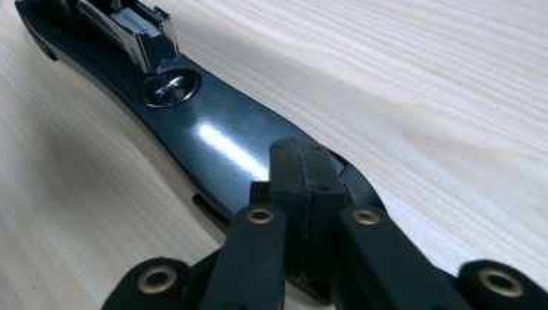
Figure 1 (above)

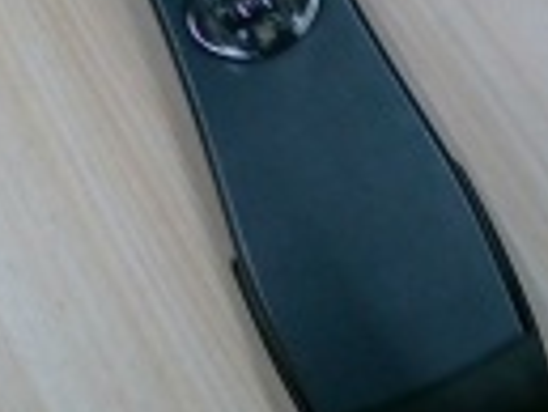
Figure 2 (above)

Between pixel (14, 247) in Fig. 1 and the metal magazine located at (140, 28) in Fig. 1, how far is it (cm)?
9.8 cm.

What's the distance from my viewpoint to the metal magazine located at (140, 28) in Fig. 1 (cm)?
13.5 cm.

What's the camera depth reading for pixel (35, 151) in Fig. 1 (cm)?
14.0 cm.

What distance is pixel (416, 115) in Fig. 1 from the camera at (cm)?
15.6 cm.

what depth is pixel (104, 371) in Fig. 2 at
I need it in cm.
19.6 cm.

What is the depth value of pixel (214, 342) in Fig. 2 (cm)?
19.5 cm.

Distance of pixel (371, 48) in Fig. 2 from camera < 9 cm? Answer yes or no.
No.

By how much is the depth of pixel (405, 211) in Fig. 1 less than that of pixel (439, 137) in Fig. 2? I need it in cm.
7.2 cm.

